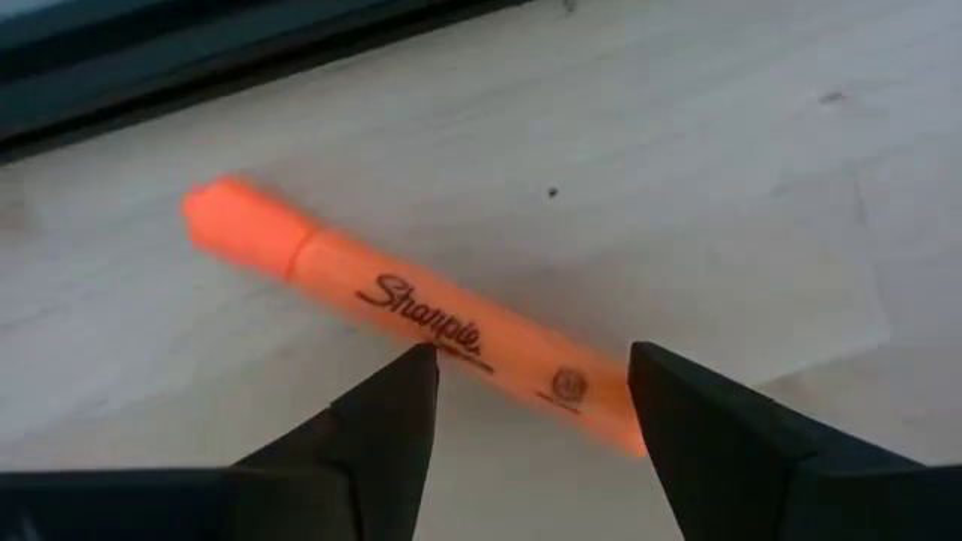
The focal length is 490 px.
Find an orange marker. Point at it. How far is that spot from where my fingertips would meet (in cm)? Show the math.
Where the fingertips would meet: pixel (530, 361), depth ≈ 11.0 cm
Orange marker: pixel (408, 310), depth ≈ 10.8 cm
Ahead = object depth - fingertip depth = 10.8 - 11.0 = -0.2 cm
Right of the fingertips ≈ -2.7 cm
Down from the fingertips ≈ -1.1 cm
Distance = sqrt(ahead^2 + right^2 + down^2) = sqrt((-0.2)^2 + (-2.7)^2 + (-1.1)^2) = 2.9 cm
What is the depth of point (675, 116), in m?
0.122
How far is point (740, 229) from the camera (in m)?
0.125
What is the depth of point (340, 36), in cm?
11.4
